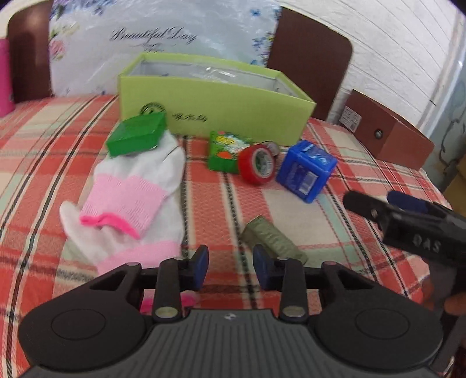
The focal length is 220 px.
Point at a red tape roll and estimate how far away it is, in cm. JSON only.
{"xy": [256, 162], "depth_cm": 24.9}
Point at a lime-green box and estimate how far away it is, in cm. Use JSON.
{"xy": [204, 95], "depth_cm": 25.4}
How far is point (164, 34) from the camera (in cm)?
31.6
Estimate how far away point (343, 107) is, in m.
0.520
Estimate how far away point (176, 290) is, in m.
0.073
